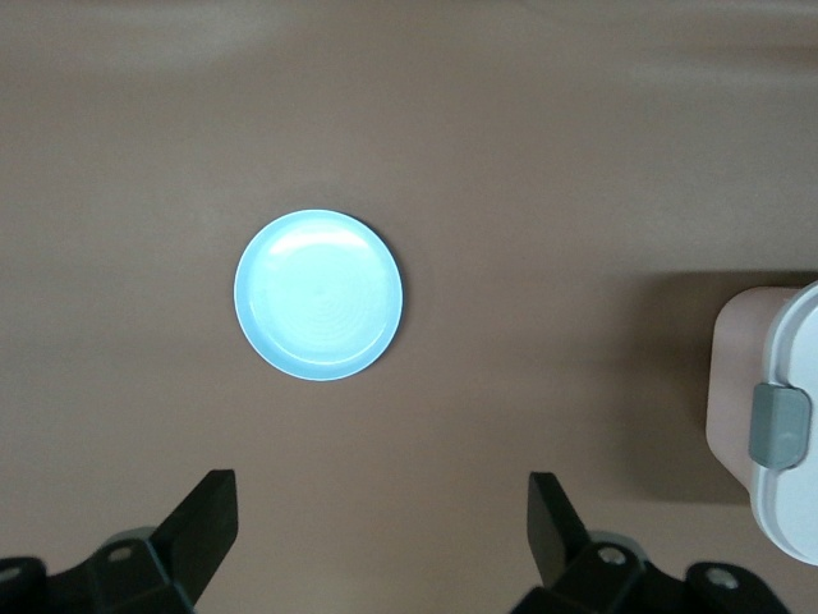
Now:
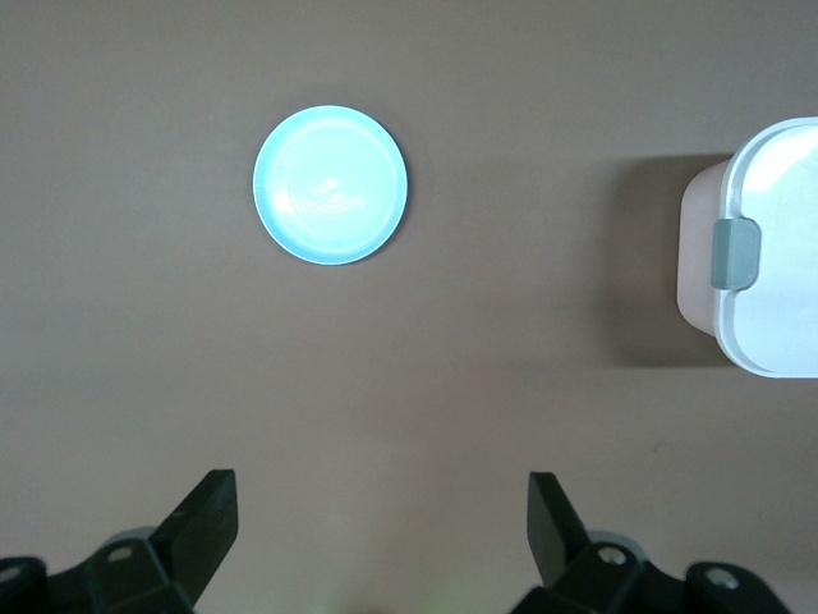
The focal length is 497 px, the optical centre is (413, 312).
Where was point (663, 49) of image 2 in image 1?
[698, 151]
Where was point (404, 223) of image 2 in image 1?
[400, 335]
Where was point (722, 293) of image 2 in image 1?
[762, 468]
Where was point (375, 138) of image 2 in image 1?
[368, 245]
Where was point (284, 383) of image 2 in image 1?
[267, 498]
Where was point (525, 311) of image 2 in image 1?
[533, 435]
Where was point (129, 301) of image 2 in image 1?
[105, 405]
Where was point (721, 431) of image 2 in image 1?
hidden
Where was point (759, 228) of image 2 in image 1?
[811, 401]
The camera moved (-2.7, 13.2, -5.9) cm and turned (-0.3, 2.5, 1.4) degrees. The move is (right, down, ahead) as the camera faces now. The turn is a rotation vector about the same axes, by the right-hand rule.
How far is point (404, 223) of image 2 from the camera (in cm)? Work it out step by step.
Same point in image 1: (400, 335)
Lens distortion: small
Corrected for the turn = (400, 335) rotated by (0.3, -2.5, -1.4) degrees = (379, 333)
Parallax in y = 333 − 223 = 110 px
Pixels from centre = 333 − 312 = 21 px
Depth = (focal length × move down − pixels from centre × move ahead) / parallax = (497 × 13.2 − 21 × (-5.9)) / 110 = (6560.4 − (-123.9)) / 110 = 6684.3 / 110 = 60.8 cm
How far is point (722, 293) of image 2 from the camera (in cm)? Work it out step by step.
Same point in image 1: (762, 468)
Lens distortion: small
Corrected for the turn = (762, 468) rotated by (0.3, -2.5, -1.4) degrees = (734, 453)
Parallax in y = 453 − 293 = 160 px
Pixels from centre = 453 − 312 = 141 px
Depth = (focal length × move down − pixels from centre × move ahead) / parallax = (497 × 13.2 − 141 × (-5.9)) / 160 = (6560.4 − (-831.9)) / 160 = 7392.3 / 160 = 46.2 cm
